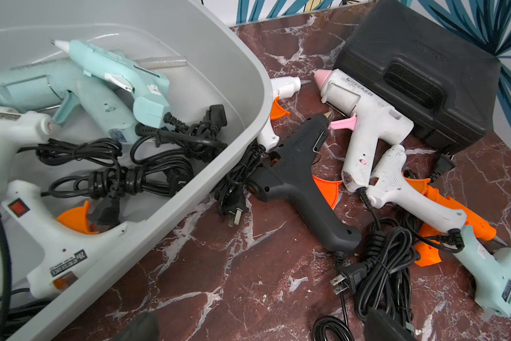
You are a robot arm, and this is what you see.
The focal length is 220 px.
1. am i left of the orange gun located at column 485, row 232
yes
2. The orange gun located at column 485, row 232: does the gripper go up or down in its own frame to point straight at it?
down
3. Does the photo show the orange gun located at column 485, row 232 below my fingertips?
no
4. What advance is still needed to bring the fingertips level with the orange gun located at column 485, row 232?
6.9 inches
